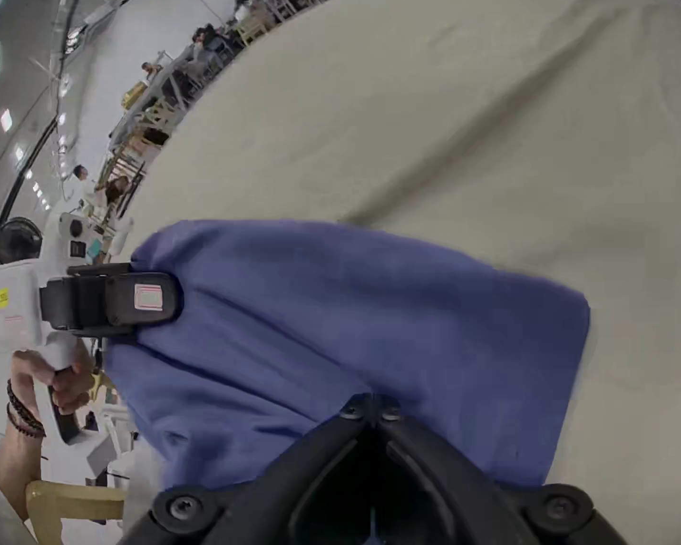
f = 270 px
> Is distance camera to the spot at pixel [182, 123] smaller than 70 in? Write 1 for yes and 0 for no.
1
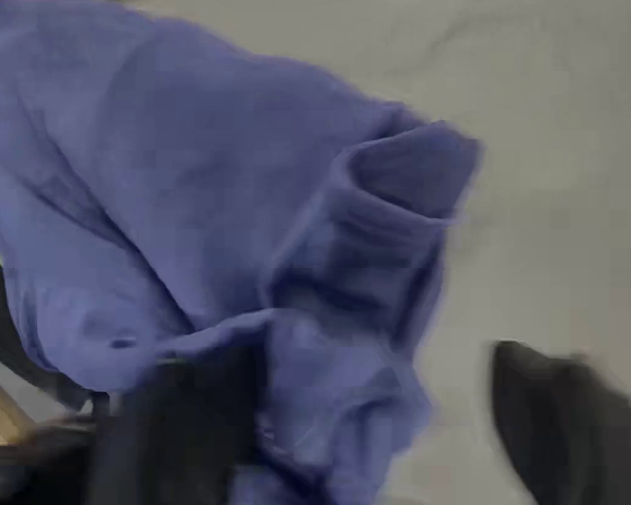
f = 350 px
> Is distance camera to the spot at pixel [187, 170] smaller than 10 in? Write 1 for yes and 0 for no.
1
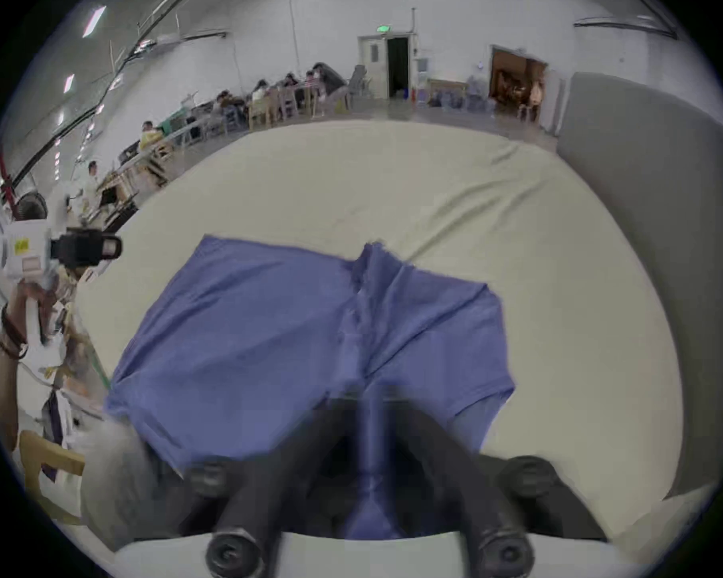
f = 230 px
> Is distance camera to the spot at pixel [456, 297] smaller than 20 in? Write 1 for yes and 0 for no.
1
